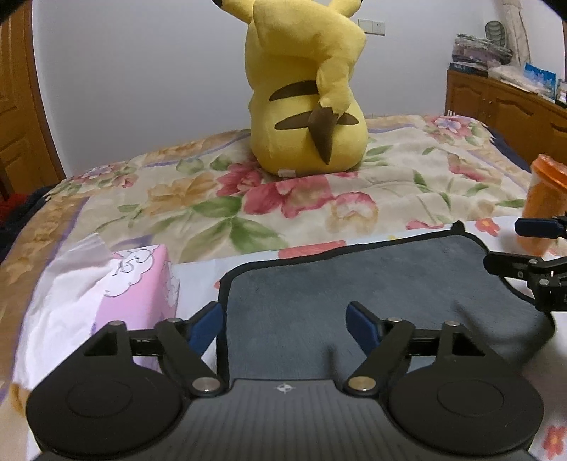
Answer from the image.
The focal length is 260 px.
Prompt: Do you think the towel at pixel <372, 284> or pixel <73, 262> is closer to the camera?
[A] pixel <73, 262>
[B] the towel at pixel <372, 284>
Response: [A] pixel <73, 262>

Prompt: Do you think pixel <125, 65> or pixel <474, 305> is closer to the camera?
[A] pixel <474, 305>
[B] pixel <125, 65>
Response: [A] pixel <474, 305>

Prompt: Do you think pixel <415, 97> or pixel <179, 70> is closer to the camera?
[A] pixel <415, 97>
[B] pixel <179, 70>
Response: [B] pixel <179, 70>

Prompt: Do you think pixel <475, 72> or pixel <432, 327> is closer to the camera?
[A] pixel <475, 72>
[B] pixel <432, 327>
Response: [B] pixel <432, 327>

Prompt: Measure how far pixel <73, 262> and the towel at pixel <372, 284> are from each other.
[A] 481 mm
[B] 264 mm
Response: [B] 264 mm

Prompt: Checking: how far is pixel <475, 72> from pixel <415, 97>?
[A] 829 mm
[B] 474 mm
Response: [B] 474 mm

